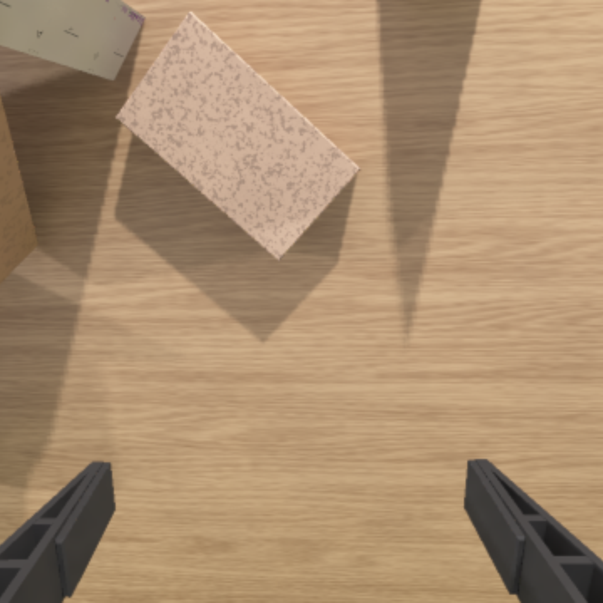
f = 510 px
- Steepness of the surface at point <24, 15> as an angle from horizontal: 90 deg
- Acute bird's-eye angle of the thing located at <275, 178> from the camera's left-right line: 41 deg
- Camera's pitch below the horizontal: 73 deg
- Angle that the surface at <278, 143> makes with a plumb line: 90 deg
